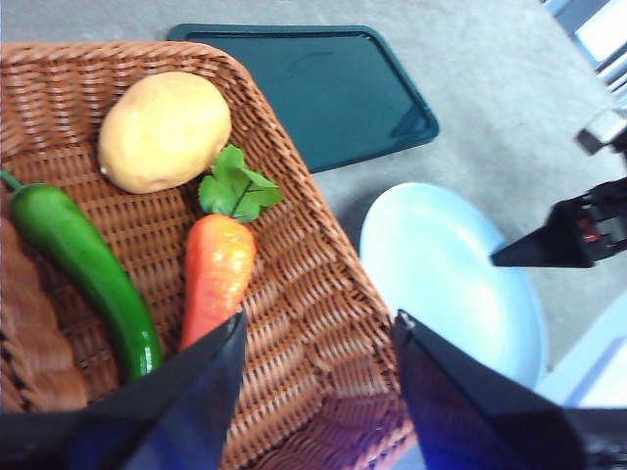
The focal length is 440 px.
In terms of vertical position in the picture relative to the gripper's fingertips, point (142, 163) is further up.
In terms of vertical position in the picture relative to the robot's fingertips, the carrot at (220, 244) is further up.
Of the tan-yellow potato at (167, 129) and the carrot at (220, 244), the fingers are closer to the carrot.
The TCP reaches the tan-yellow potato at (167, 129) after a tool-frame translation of 9.1 cm to the left, 3.8 cm up and 15.3 cm forward.
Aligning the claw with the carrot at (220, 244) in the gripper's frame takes 6.0 cm to the left and 2.6 cm down.
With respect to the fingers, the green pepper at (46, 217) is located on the left.
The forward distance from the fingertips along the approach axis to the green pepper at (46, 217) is 10.9 cm.
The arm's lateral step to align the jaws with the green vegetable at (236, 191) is 5.3 cm to the left.
